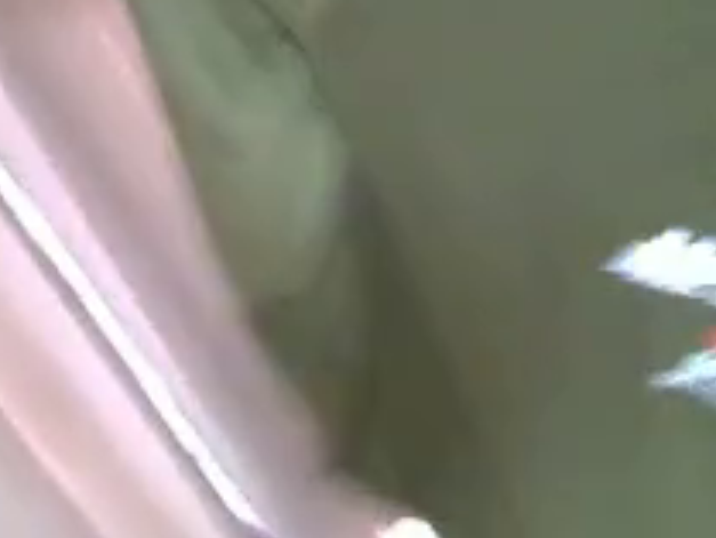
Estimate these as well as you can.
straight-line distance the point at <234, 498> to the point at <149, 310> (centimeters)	26.4
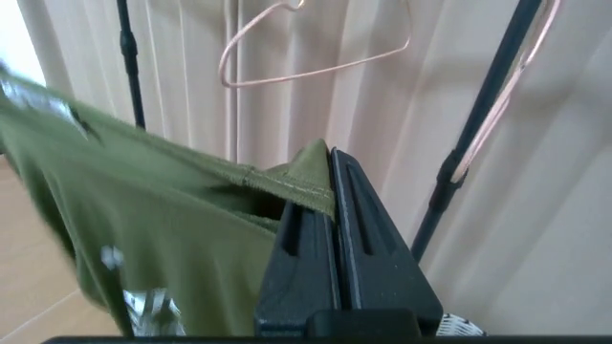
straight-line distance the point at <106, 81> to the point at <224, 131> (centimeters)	56.3
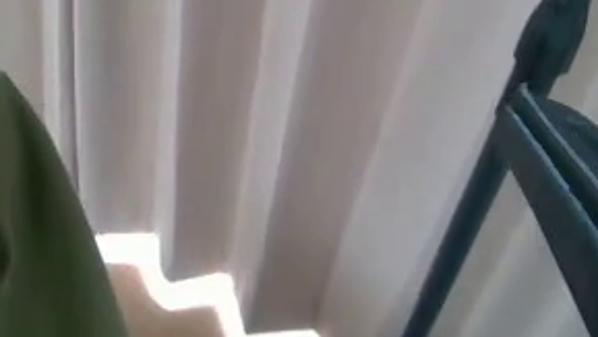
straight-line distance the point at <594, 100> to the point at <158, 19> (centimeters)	54.0
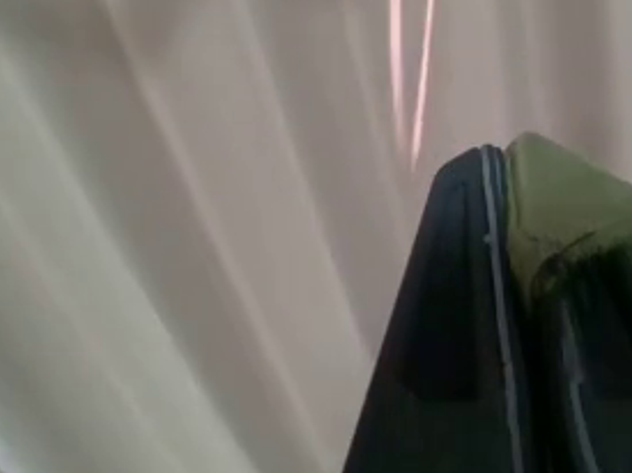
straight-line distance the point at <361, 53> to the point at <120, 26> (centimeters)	22.2
